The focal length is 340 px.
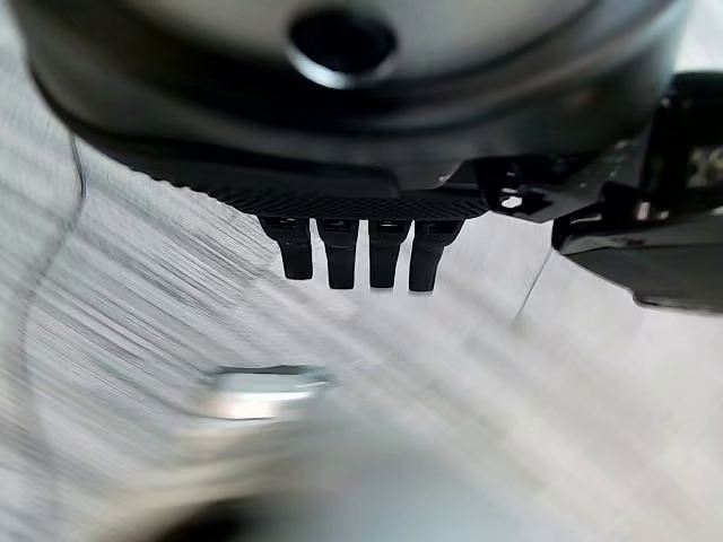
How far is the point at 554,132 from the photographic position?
0.06 meters

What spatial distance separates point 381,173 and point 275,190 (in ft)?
0.08

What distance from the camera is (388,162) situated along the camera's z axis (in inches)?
2.56

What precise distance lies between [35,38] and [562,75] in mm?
76

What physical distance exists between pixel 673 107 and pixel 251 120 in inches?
3.23

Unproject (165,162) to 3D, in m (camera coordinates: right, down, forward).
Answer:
(-0.038, -0.022, 0.061)

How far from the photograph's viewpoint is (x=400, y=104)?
54 mm

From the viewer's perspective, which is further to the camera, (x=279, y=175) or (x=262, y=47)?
(x=279, y=175)

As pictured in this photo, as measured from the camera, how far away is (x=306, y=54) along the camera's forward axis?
4.7 centimetres

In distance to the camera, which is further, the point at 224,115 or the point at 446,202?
the point at 446,202

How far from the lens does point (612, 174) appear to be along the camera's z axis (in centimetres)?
7.5

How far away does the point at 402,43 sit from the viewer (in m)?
0.05

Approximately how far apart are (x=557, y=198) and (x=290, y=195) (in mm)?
60

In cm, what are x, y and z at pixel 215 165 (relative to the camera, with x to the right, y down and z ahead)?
(-3.0, -2.2, 6.3)

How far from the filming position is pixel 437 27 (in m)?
0.05

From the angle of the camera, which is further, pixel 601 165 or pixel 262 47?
pixel 601 165

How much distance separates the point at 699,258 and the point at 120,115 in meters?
0.15

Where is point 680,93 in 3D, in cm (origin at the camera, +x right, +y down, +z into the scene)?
(6.1, -3.9, 6.8)

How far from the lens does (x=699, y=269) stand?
11.6cm

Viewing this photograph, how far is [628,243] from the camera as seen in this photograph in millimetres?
103

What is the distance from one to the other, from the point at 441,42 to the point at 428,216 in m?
0.04
